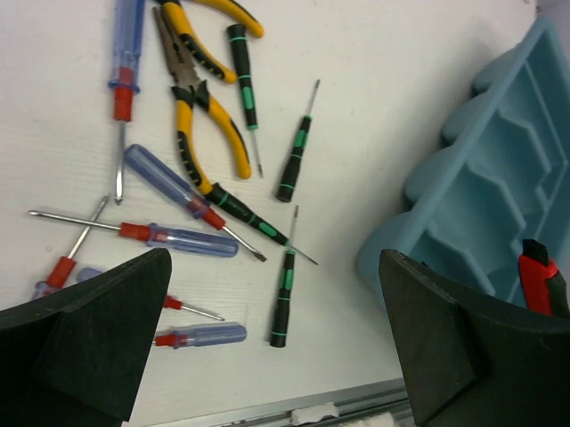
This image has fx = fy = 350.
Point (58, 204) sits 0.259 m from the camera.
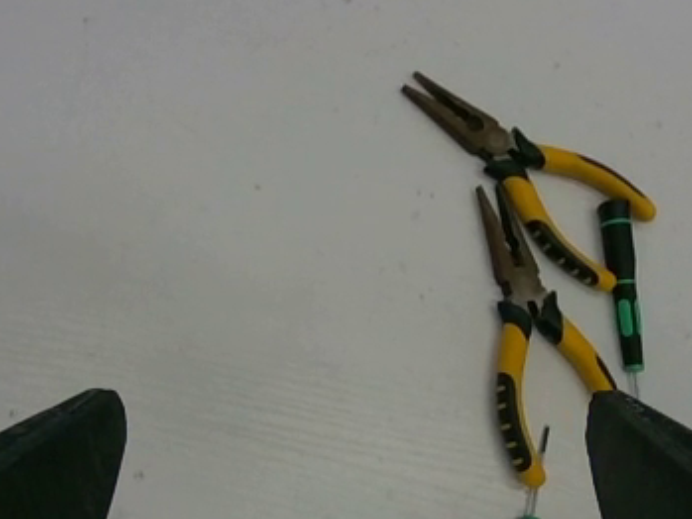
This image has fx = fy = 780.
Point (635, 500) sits 0.118 m from the camera.
